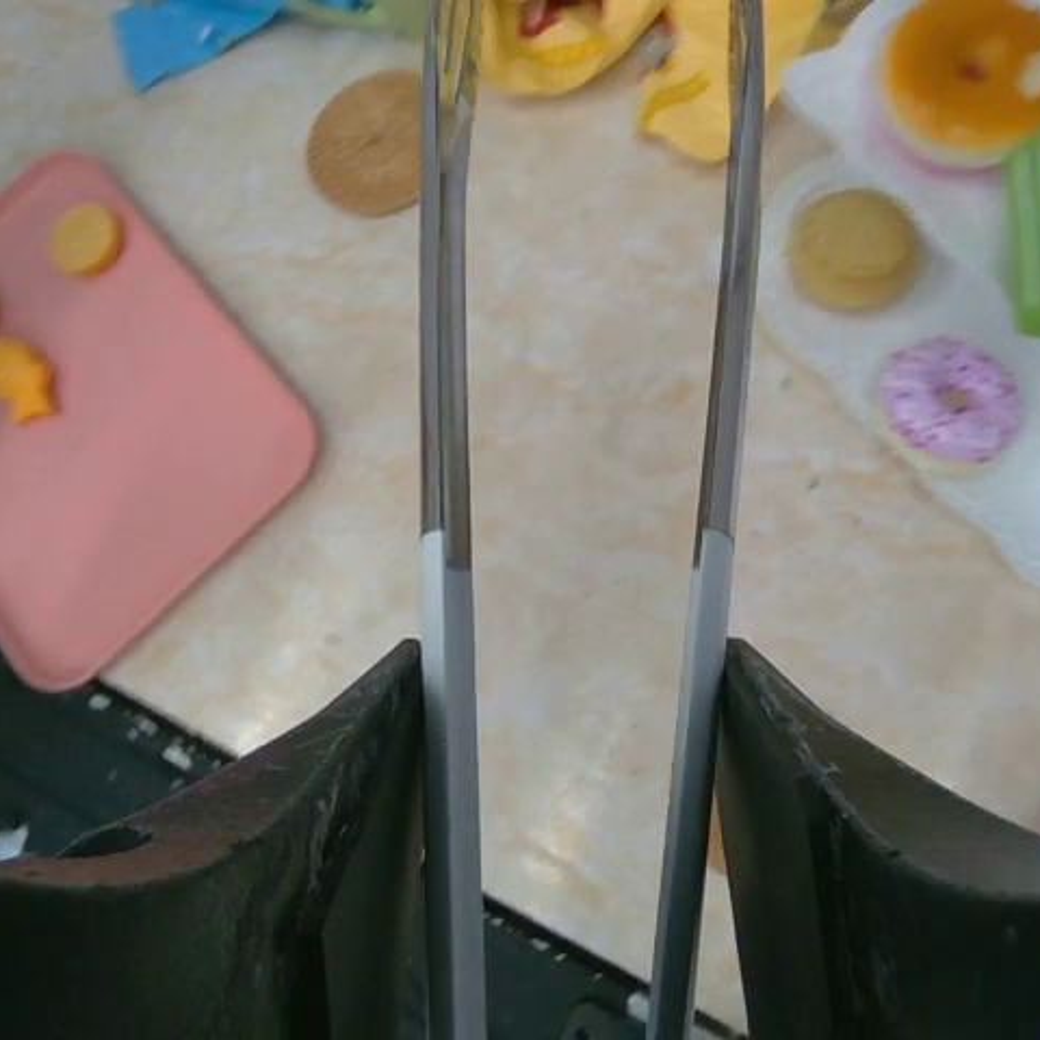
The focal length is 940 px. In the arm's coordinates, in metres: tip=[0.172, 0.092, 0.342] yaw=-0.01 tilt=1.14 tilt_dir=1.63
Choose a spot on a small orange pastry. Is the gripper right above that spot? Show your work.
Small orange pastry: at (976, 74)
Where the gripper would land: (696, 740)
Offset right in the image ≈ 0.118 m
Offset up in the image ≈ 0.228 m
Image right, in the arm's axes = (cos(yaw), sin(yaw)) = (cos(-0.01), sin(-0.01)) = (1.000, -0.010)
Image up, in the arm's axes = (-sin(yaw), cos(yaw)) = (0.010, 1.000)
Move = offset right × image right + offset up × image up = 0.118 × (1.000, -0.010) + 0.228 × (0.010, 1.000) = (0.120, 0.227) m
Goal = tip + move = (0.172, 0.092) + (0.120, 0.227) = (0.292, 0.319) m
Distance to move = √(0.120² + 0.227²) = 0.257 m
Lined up (within 0.02 m)? 0.257 ≥ 0.02, so no
